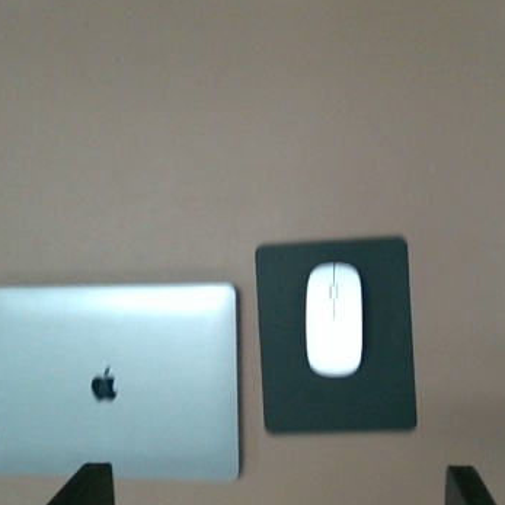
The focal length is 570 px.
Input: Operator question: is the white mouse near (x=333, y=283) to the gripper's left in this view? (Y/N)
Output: N
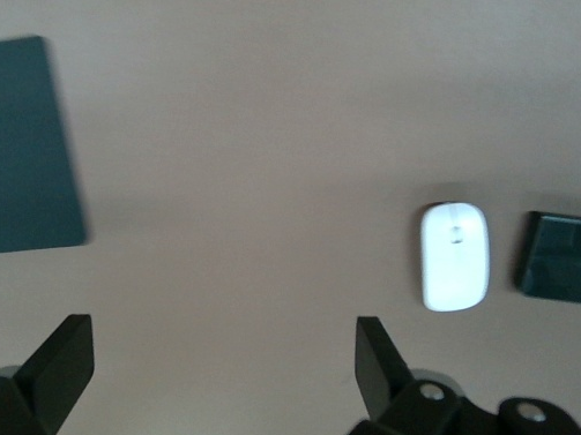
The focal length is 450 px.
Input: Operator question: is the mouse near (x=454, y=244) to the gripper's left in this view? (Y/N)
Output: N
